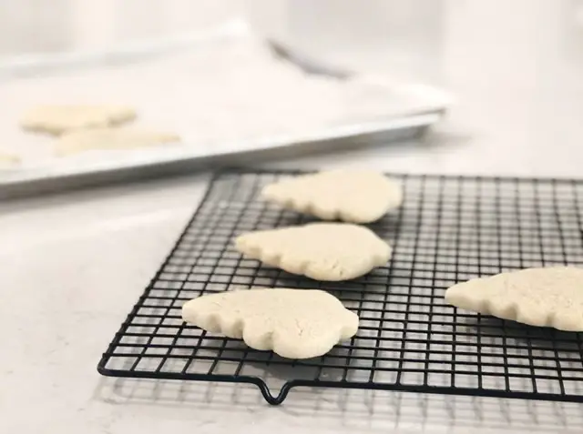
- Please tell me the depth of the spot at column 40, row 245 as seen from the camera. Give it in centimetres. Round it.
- The camera is 81 centimetres from the spot at column 40, row 245.
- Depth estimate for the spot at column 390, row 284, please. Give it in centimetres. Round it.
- Roughly 72 centimetres from the viewpoint.
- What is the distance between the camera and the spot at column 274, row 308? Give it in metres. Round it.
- It's about 0.65 metres away.
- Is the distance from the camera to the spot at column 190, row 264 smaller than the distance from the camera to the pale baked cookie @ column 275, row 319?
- no
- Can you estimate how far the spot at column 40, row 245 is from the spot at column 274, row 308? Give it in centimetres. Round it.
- Estimated: 22 centimetres.
